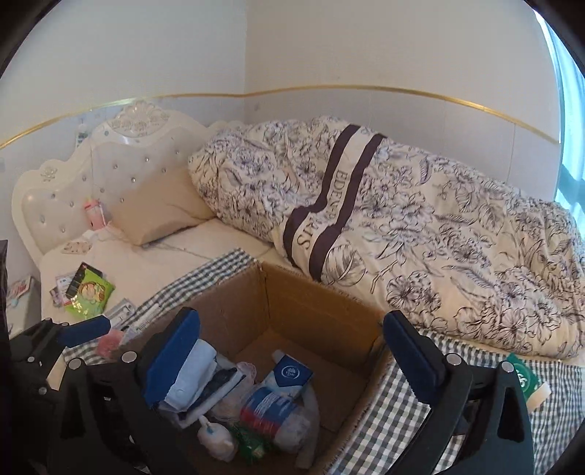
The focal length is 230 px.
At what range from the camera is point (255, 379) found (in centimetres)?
29.9

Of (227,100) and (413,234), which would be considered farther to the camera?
(227,100)

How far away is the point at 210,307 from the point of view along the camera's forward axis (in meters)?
0.276

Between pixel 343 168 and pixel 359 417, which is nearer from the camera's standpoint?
pixel 359 417

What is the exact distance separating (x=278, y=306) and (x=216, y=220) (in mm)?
573

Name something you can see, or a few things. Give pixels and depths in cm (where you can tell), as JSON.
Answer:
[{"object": "open cardboard box", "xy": [311, 303], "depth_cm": 29.8}, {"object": "small white bottle", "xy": [216, 437]}, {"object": "red lid", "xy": [272, 415], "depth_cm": 19.6}, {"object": "blue tissue pack", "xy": [291, 375], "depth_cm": 27.7}, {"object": "green snack packet", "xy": [88, 292]}]

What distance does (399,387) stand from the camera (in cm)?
27.6

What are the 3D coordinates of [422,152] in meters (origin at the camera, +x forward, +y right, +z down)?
(0.640, 0.453, -0.324)

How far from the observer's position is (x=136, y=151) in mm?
860

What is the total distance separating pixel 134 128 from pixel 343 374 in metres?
1.293

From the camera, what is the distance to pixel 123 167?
2.694 feet

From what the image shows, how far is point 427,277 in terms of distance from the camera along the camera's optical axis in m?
0.394

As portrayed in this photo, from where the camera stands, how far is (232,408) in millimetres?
210

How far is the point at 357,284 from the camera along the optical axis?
0.429 meters

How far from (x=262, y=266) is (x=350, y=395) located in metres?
0.235

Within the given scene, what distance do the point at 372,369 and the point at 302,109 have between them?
1357 mm

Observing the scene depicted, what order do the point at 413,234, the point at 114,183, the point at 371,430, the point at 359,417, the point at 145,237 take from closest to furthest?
the point at 359,417 → the point at 371,430 → the point at 413,234 → the point at 145,237 → the point at 114,183

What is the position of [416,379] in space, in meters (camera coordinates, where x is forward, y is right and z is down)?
(0.071, 0.052, 0.056)
